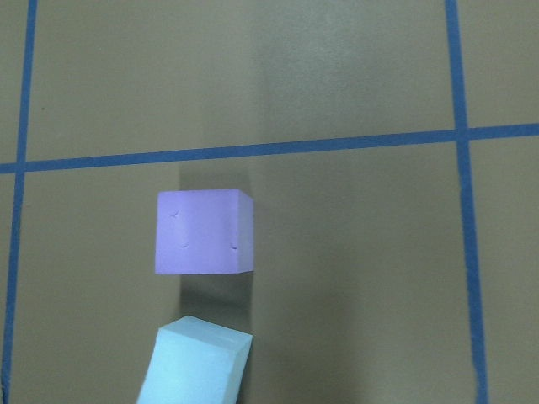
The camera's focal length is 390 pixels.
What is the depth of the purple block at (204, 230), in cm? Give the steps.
Physical size: about 6.1 cm
Edges: (204, 189), (204, 274)
Size in the image = 274 - 189 = 85 px
Depth = focal length * physical size / size in the image = 390 * 6.1 / 85 = 28.0 cm
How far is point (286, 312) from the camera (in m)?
0.32
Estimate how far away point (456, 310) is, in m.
0.30
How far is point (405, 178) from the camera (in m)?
0.32
